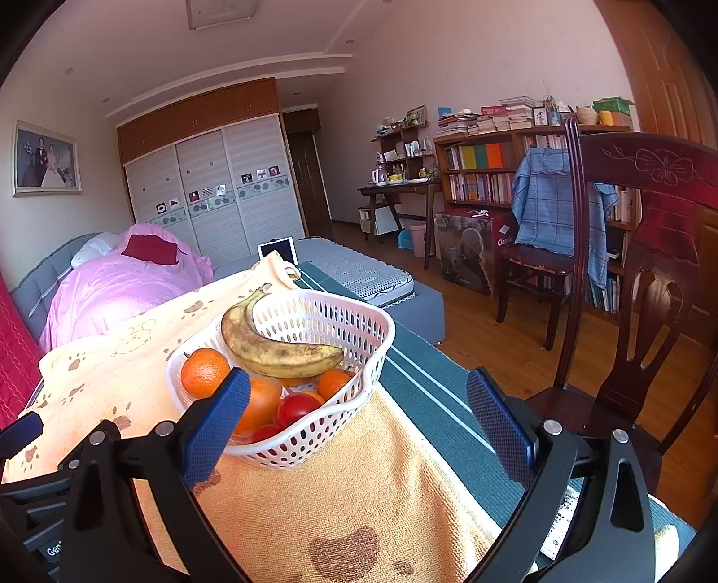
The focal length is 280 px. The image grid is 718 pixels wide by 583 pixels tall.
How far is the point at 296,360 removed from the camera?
8.35 inches

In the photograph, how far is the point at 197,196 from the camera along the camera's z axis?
312.8 cm

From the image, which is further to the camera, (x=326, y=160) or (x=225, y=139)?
(x=326, y=160)

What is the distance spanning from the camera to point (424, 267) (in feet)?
7.943

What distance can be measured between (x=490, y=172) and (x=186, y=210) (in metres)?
3.578

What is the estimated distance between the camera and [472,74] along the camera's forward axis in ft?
5.078

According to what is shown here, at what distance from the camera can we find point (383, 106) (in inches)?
109.52

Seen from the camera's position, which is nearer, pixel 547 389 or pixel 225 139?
pixel 547 389

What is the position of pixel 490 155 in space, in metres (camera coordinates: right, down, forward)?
(0.990, -1.019, 1.679)

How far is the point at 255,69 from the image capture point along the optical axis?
8.727 feet

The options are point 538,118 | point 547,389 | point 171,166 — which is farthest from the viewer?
point 171,166

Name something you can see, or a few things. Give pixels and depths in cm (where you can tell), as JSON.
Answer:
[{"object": "yellow paw-print towel", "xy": [368, 493], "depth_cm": 14.6}, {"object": "dark wooden chair", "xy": [646, 278]}, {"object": "white perforated basket", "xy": [359, 314], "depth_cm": 23.6}, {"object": "spotted banana", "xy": [278, 350], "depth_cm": 21.4}]

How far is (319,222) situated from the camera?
5519mm

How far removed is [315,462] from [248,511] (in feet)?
0.212

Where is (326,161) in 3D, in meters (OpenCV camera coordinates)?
(-0.579, -2.588, 4.932)

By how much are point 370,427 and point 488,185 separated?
2.101 metres

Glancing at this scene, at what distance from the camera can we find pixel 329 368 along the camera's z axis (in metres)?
0.224

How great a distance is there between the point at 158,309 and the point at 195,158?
11.682 ft
